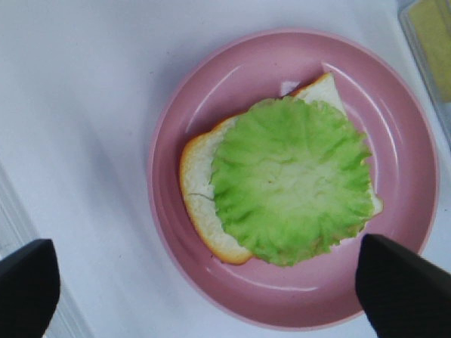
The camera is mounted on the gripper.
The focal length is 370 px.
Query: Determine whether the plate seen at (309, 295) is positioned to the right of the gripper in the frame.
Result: yes
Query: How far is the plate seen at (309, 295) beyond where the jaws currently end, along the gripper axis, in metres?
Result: 0.123 m
